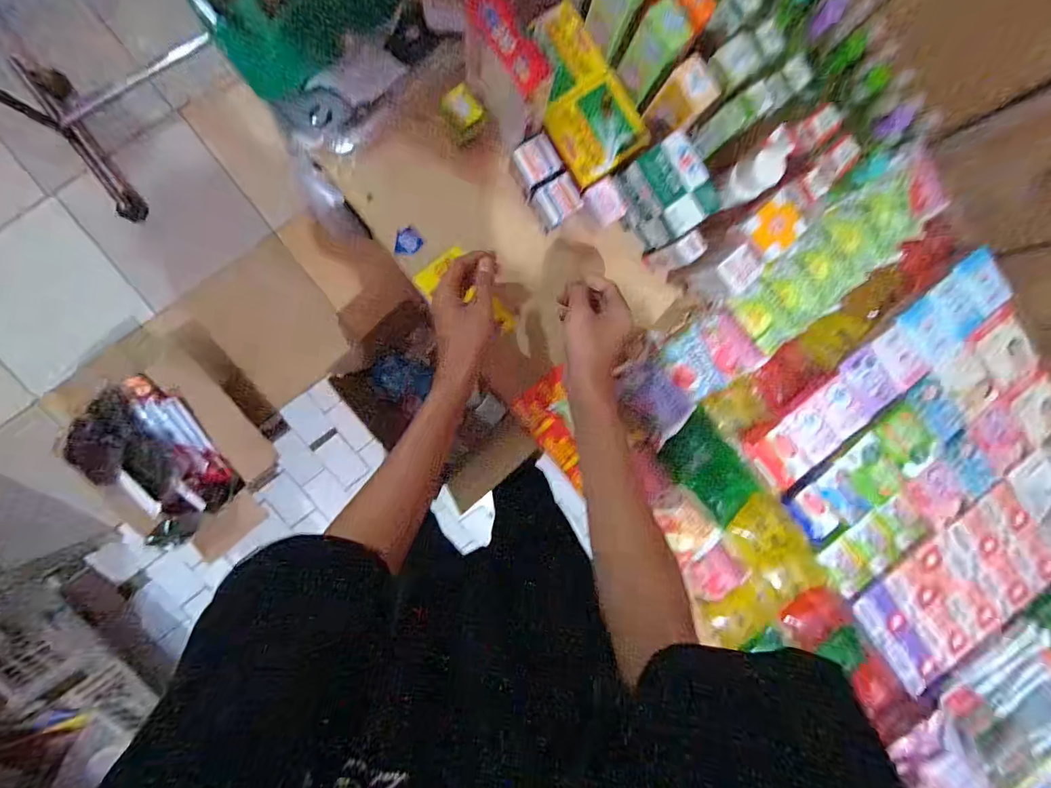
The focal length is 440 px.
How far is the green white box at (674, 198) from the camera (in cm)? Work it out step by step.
Endpoints: (626, 219), (706, 165)
Physical span ≈ 10.5 cm
Apparent span = sqrt((706 - 626)^2 + (219 - 165)^2) = 97 px
Depth = focal length * physical span / apparent span = 440 * 10.5 / 97 = 47.6 cm
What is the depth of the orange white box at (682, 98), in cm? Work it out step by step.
Endpoints: (709, 70), (650, 130)
Physical span ≈ 8.9 cm
Apparent span = sqrt((709 - 650)^2 + (130 - 70)^2) = 84 px
Depth = focal length * physical span / apparent span = 440 * 8.9 / 84 = 46.6 cm
